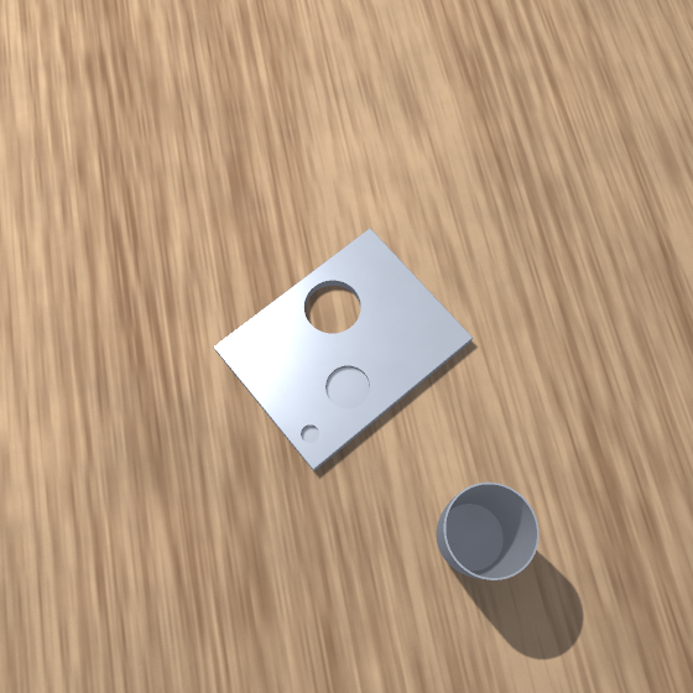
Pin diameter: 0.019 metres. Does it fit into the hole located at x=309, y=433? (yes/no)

No.

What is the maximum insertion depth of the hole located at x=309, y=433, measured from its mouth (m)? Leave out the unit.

0.004

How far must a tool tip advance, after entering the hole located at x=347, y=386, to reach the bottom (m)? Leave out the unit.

0.003

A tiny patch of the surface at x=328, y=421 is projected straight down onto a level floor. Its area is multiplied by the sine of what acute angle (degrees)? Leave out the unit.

90

